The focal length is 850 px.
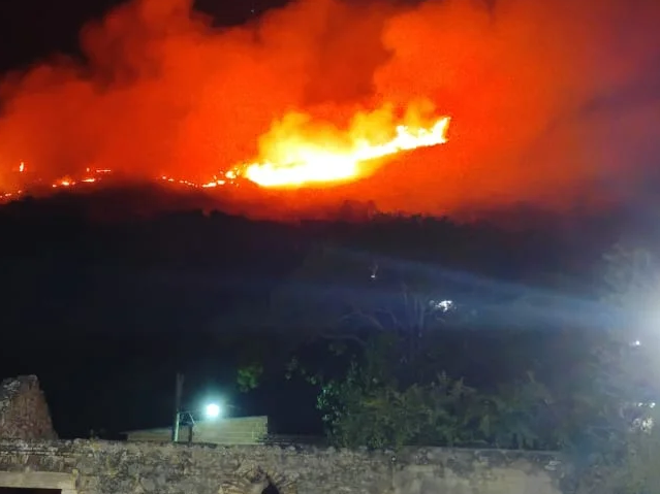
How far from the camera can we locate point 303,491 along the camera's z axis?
11257 mm

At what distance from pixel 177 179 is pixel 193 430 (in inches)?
874

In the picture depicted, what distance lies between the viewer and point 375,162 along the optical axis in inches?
1495

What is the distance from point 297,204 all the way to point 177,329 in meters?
13.3

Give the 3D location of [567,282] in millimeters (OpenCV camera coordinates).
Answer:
(4627, 683, 17271)

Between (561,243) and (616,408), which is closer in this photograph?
(616,408)

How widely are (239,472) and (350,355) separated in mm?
6506

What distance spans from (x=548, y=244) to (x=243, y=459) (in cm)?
1496

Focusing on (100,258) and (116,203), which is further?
(116,203)

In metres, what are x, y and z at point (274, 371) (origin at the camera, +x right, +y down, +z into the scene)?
(-1.26, 2.78, 19.01)

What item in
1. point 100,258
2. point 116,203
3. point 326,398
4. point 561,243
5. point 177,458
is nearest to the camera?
point 177,458

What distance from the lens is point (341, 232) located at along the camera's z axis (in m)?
27.3

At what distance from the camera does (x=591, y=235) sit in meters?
24.8

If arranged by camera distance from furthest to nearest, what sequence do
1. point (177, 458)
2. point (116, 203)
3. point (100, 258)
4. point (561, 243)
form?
point (116, 203)
point (100, 258)
point (561, 243)
point (177, 458)

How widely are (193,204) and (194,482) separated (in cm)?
2730

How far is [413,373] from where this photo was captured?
14.7 meters

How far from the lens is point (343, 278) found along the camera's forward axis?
20.7m

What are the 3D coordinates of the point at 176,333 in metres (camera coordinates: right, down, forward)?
(-4.26, 2.39, 23.29)

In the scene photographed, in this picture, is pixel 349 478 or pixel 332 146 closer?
pixel 349 478

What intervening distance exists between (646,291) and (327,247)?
12.0m

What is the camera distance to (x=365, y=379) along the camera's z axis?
1354cm

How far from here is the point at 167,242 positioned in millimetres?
32527

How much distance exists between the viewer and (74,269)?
30148 mm
